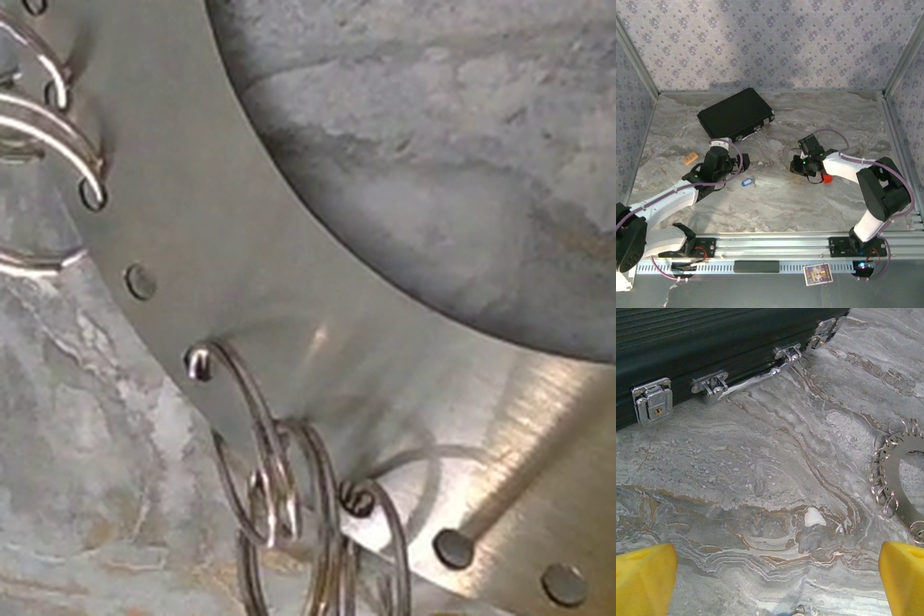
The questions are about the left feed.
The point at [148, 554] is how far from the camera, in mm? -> 126
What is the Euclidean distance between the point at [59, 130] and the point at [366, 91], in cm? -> 4.0
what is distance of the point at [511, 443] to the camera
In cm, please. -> 10.0
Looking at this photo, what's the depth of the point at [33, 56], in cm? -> 12.2
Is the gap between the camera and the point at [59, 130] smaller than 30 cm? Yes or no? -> yes
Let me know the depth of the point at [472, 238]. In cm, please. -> 9.9
